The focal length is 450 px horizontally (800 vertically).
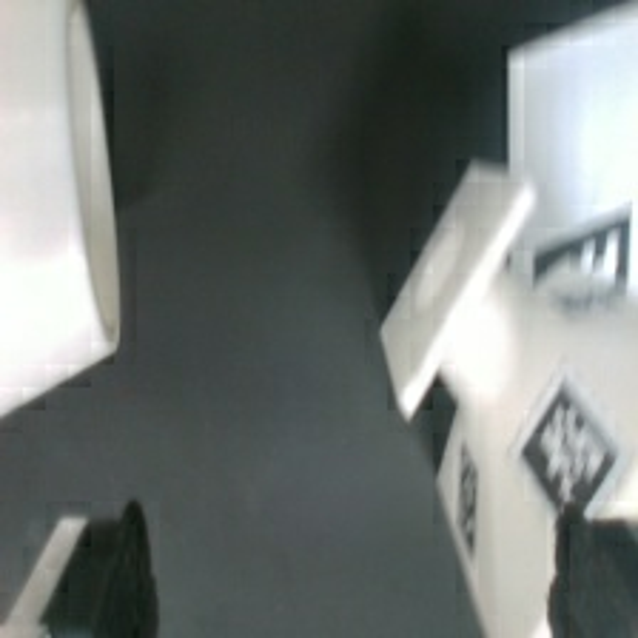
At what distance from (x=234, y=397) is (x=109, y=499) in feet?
0.190

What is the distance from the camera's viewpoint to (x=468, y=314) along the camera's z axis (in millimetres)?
141

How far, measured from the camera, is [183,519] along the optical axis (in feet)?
0.656

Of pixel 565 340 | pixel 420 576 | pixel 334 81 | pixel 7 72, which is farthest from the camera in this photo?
pixel 420 576

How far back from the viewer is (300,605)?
222 millimetres

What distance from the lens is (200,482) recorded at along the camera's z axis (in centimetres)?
19.8

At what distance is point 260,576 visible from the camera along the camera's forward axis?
0.214 m

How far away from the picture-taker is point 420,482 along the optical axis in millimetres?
219

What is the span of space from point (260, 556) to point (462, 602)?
0.110 metres

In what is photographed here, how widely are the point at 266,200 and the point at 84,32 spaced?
0.068 m

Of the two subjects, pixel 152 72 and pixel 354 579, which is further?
pixel 354 579

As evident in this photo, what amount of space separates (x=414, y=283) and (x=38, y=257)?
13.0 centimetres

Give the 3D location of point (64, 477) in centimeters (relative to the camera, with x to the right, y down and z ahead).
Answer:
(-10.6, 3.8, 18.5)

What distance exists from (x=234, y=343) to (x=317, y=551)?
73 mm

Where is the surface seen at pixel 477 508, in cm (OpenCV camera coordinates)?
(5.6, 4.0, 16.4)

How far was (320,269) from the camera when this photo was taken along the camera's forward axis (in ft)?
0.613

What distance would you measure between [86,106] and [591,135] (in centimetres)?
20.0

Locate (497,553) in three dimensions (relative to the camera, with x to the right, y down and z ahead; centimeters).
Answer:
(5.7, 4.5, 14.8)

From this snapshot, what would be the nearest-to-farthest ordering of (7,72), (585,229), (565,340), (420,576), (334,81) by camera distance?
(7,72) < (565,340) < (334,81) < (585,229) < (420,576)

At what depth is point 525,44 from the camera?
0.182 metres

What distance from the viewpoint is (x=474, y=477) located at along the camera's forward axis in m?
0.167

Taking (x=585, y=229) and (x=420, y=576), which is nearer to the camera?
(x=585, y=229)

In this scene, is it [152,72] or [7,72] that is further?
[152,72]
